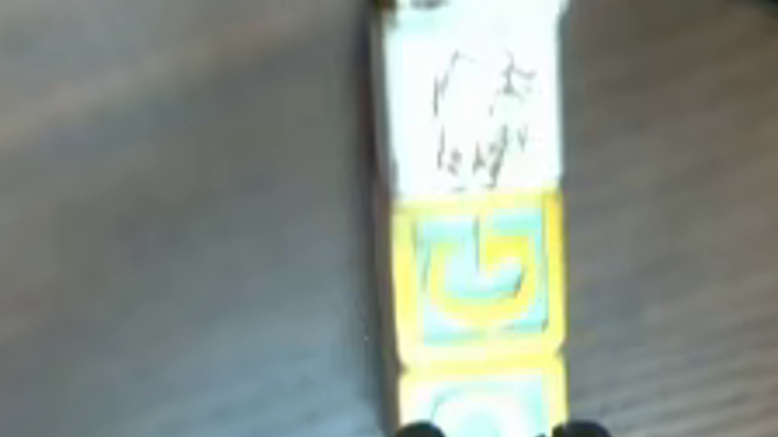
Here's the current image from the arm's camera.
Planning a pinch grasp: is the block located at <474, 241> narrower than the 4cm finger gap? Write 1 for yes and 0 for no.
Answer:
1
